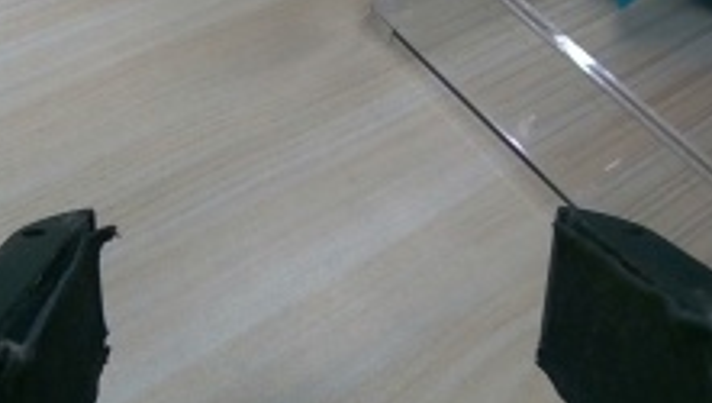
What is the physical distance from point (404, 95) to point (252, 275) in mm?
68

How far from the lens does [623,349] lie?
0.280 ft

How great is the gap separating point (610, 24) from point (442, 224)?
9.5 cm

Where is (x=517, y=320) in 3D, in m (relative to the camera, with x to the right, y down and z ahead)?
(0.034, 0.026, 0.157)

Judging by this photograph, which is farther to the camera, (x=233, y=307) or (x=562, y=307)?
(x=233, y=307)

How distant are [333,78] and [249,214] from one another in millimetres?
49

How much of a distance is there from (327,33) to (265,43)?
0.018m

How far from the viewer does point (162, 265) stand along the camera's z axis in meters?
0.147

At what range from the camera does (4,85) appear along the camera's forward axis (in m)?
0.167

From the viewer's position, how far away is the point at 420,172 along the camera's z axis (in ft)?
0.574

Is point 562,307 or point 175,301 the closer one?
point 562,307

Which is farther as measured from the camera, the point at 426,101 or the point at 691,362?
the point at 426,101

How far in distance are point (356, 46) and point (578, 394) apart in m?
0.125

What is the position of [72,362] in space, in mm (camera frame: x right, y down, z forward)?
(-33, 19, 77)

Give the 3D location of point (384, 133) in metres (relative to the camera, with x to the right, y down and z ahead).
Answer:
(0.007, -0.017, 0.180)

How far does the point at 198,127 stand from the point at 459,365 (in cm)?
8.3

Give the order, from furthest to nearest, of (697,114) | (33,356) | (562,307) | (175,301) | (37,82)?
(697,114) > (37,82) > (175,301) > (562,307) > (33,356)

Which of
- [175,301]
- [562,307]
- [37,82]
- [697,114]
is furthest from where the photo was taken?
[697,114]

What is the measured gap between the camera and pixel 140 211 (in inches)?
6.07

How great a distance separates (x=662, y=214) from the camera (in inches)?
7.12

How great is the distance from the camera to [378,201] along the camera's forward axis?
16.8 centimetres

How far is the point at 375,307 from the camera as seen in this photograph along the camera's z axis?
0.499 ft

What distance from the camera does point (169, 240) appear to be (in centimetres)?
15.1
